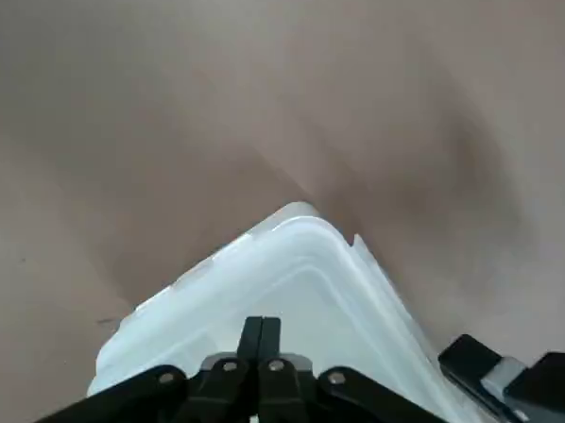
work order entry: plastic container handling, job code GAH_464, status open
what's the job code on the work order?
the job code is GAH_464.
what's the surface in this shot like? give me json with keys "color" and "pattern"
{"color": "beige", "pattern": "plain"}
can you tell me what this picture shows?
a black gripper is right by a translucent white plastic container or lid with rounded corners, over a plain beige surface with soft shadows.
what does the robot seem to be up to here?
handling a white plastic container or lid
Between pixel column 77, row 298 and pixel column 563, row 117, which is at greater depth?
pixel column 77, row 298
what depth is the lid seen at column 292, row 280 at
16.3 centimeters
